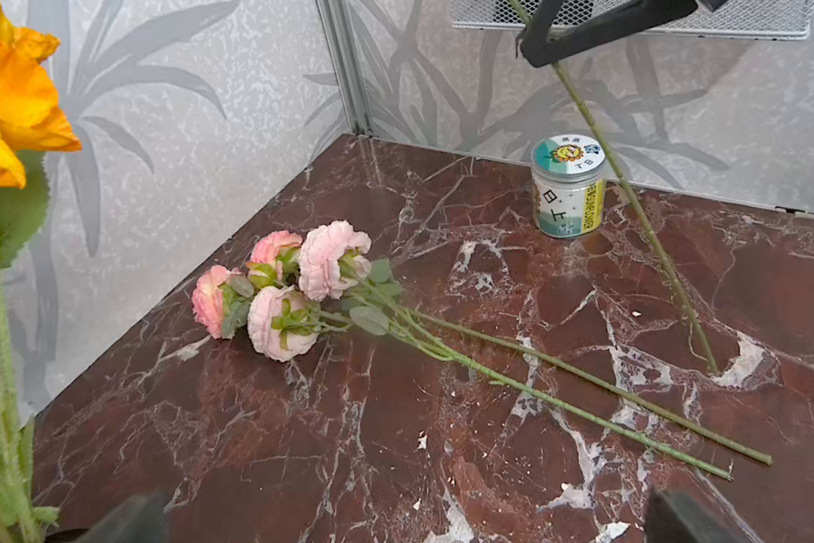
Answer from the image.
How far is it from the fingertips to the pink flower at pixel (332, 247)?
=> 39.1 centimeters
Compute the lateral displacement of the stem at pixel (688, 423) from the center of the fingertips.
=> right: 23.3 centimeters
How far in the gripper's pointing direction does the stem at pixel (688, 423) lie beyond the fingertips?
=> 23.5 centimeters
